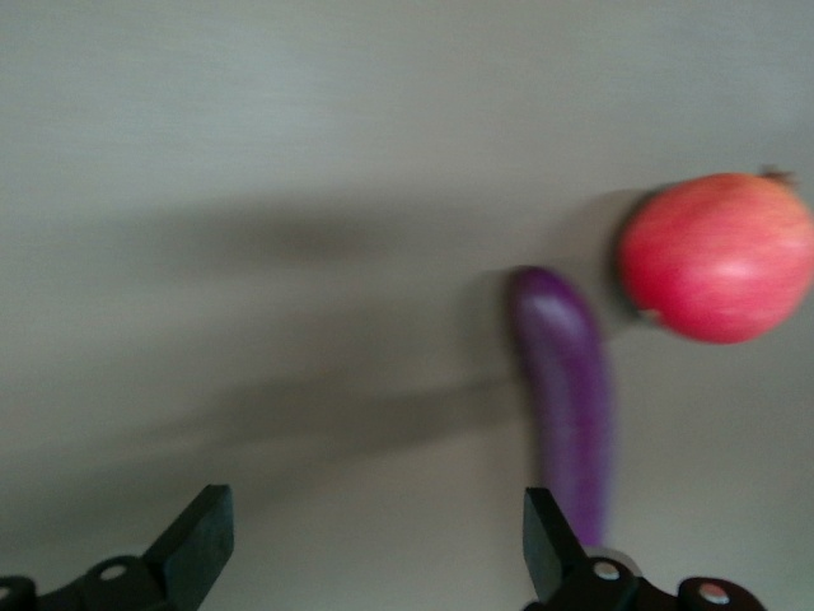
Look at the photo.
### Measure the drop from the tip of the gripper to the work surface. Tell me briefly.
The fingertips are 8.2cm off the work surface.

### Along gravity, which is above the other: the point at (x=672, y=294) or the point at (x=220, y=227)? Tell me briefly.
Of the point at (x=672, y=294) and the point at (x=220, y=227), the point at (x=672, y=294) is higher.

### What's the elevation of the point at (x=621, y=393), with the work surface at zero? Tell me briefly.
Relative to the work surface, the height of the point at (x=621, y=393) is 0.0cm.

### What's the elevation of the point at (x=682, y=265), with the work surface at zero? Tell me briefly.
Relative to the work surface, the height of the point at (x=682, y=265) is 4.7cm.

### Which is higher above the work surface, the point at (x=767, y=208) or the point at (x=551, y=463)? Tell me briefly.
Of the point at (x=767, y=208) and the point at (x=551, y=463), the point at (x=767, y=208) is higher.

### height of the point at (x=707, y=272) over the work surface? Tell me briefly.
Measured up from the work surface, the point at (x=707, y=272) is at 5.5cm.

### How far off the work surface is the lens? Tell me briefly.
The lens's height over the work surface is 22.1cm.

